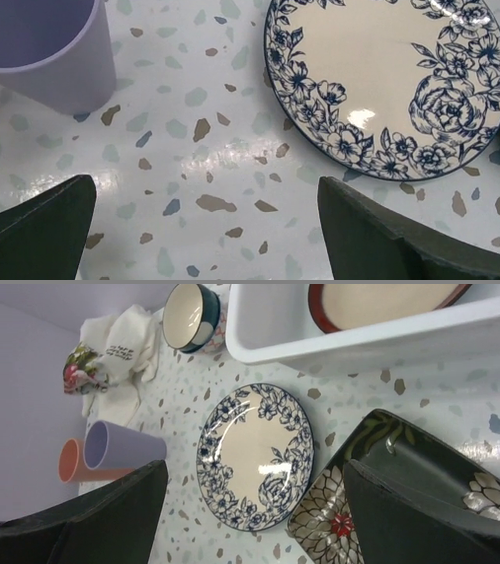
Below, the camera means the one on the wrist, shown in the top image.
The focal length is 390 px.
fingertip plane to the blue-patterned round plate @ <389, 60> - 18.4 centimeters
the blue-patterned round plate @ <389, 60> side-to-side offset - Right by 15.2 centimeters
